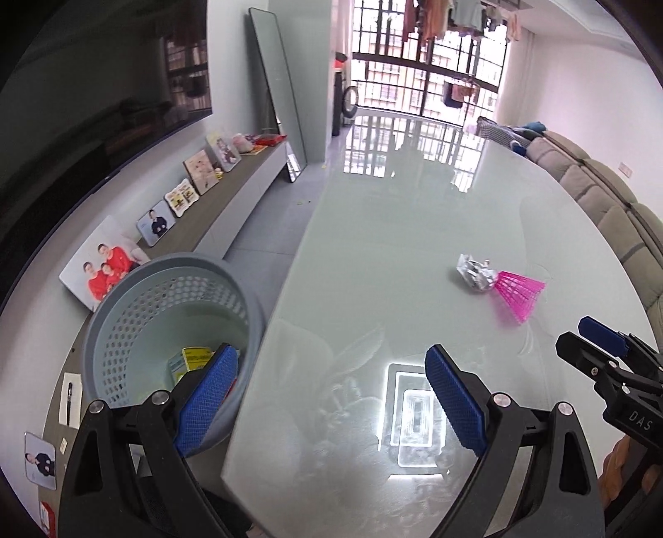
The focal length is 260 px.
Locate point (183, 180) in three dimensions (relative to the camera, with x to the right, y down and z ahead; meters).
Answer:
(-0.662, -0.433, 0.936)

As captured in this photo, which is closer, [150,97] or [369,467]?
[369,467]

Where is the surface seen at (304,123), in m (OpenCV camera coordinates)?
(-0.240, -1.333, 1.907)

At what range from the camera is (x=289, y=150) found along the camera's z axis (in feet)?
5.978

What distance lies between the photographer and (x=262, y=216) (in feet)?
5.116

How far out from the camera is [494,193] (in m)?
0.453

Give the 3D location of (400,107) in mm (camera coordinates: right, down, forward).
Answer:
(1039, -2564, 3112)

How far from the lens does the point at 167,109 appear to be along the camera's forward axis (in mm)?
684

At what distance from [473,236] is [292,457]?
36.0 centimetres

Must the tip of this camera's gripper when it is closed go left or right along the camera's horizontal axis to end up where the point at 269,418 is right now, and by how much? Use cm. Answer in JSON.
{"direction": "left", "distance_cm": 4.7}

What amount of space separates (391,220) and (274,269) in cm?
99.0

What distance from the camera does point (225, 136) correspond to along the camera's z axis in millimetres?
1194

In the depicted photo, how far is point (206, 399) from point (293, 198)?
177.5 cm

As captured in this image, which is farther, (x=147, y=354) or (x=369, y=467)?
(x=147, y=354)

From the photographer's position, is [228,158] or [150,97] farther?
[228,158]

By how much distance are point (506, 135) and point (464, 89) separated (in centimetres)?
83.9

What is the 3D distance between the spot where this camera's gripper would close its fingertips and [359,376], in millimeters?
85

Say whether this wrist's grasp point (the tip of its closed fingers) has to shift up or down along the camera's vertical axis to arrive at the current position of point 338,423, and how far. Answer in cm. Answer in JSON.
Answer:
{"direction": "down", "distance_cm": 7.6}

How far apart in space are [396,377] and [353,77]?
158.79 inches

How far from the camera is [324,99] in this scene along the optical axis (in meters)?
1.770

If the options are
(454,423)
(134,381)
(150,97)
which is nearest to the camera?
(454,423)

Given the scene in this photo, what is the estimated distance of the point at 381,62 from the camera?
103.47 inches

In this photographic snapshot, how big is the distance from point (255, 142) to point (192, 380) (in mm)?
1716

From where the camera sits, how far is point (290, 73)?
5.090 ft

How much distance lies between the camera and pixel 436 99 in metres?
2.867

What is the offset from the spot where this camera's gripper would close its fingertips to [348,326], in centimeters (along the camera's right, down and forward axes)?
(1.5, 1.1, 9.9)

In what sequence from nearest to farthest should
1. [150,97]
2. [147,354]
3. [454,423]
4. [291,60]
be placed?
[454,423] → [147,354] → [150,97] → [291,60]
